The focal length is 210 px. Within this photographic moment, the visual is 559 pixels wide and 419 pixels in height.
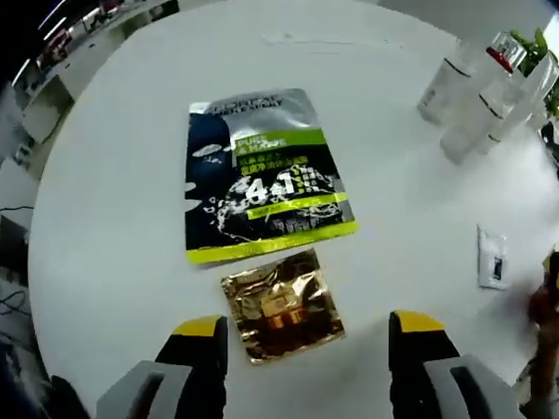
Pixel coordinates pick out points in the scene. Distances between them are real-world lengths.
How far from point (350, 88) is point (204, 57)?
0.22 metres

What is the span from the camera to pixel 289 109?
18.6 cm

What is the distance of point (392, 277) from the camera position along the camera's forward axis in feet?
0.42

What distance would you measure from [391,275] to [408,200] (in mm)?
65

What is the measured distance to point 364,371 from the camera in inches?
4.07

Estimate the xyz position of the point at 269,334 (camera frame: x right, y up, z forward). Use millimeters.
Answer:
(-8, -78, 116)

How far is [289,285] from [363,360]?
0.07 meters

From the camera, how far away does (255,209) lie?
0.479 ft

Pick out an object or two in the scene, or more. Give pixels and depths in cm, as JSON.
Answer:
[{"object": "dark sachet", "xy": [258, 173], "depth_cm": 15.6}]

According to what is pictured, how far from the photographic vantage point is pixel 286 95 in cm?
19.5

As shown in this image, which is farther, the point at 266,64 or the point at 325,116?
the point at 266,64

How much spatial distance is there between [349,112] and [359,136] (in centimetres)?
3.3

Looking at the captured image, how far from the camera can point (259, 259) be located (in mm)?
135

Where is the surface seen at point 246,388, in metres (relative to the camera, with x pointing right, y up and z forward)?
(-0.026, -0.117, 0.102)

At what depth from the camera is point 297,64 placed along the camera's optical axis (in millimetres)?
223

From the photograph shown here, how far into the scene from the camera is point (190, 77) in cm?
21.9

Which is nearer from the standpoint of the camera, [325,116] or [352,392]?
[352,392]

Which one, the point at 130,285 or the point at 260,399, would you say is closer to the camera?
the point at 260,399
